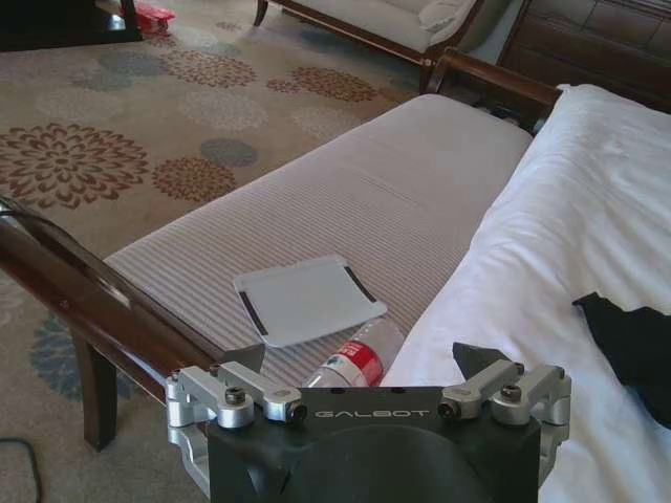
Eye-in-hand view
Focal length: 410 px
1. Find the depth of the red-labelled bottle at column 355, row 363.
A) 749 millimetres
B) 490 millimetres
B) 490 millimetres
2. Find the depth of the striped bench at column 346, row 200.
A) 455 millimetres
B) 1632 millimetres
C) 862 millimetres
C) 862 millimetres
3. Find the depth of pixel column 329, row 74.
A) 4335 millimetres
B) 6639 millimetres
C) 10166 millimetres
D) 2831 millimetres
D) 2831 millimetres
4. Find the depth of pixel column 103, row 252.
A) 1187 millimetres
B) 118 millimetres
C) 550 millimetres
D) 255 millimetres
A) 1187 millimetres
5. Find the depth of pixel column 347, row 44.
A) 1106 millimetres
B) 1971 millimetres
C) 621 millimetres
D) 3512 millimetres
D) 3512 millimetres
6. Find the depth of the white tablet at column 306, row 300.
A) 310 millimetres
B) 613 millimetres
B) 613 millimetres
